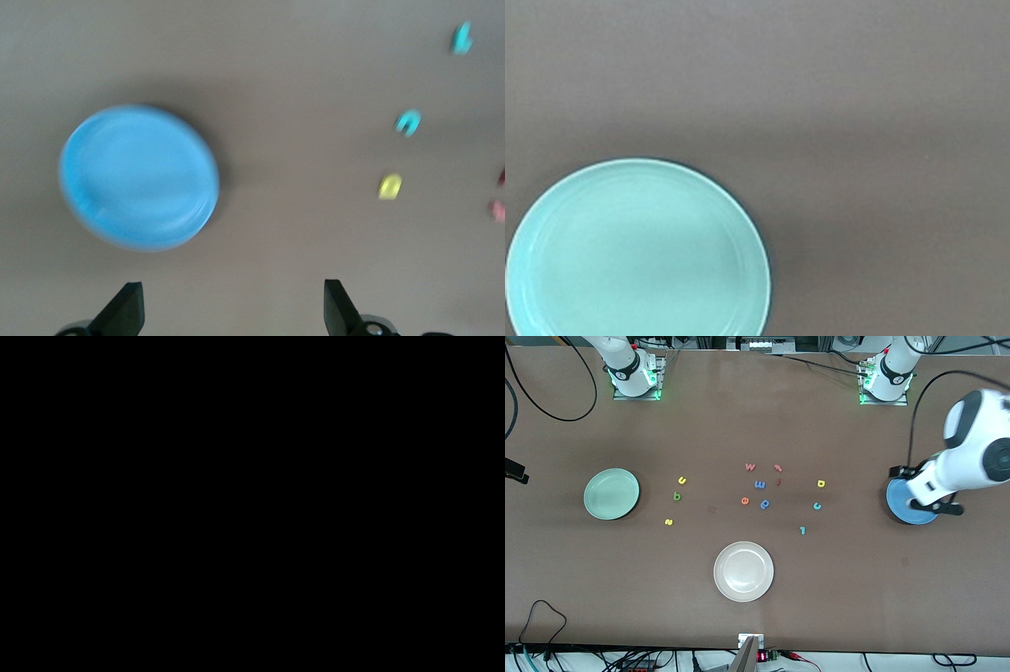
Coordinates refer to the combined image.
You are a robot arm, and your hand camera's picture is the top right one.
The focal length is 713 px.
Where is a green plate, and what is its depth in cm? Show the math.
Pixel: (638, 285)
Endpoints: (505, 285), (771, 285)
Apparent size = 771 - 505 = 266 px
Real size: about 19.9 cm
Distance from the camera = focal length * real size / apparent size = 713 * 19.9 / 266 = 53.3 cm
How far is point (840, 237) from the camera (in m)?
0.55
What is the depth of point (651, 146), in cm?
54.0
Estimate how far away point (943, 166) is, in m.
0.54
